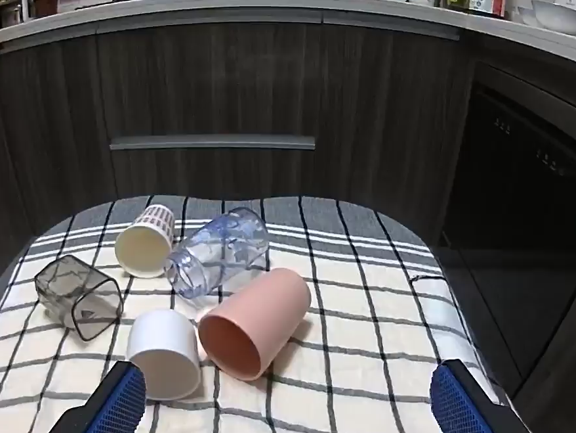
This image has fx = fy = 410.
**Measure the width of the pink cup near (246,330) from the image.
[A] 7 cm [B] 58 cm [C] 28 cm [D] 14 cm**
A

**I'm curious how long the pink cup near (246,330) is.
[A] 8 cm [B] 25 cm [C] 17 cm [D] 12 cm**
D

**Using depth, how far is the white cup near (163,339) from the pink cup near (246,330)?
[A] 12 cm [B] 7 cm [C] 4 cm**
B

